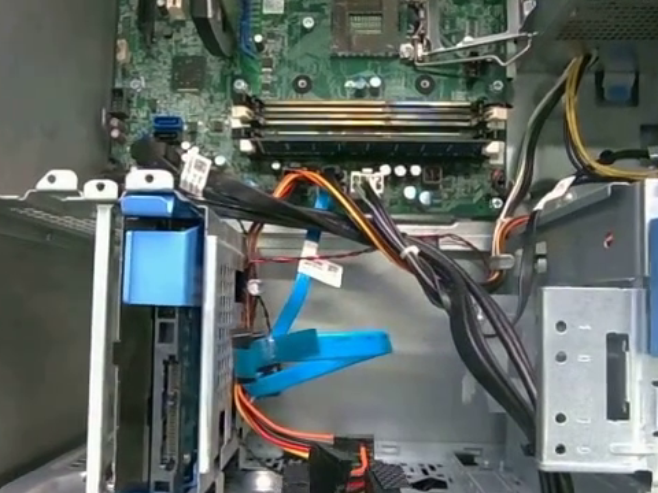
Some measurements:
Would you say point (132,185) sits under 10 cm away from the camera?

No

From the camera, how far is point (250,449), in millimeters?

285 mm

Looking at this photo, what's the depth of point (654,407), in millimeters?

178 mm

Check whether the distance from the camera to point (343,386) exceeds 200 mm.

Yes

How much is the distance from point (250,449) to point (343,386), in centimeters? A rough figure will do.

8 cm

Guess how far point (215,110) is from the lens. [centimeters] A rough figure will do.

34 cm

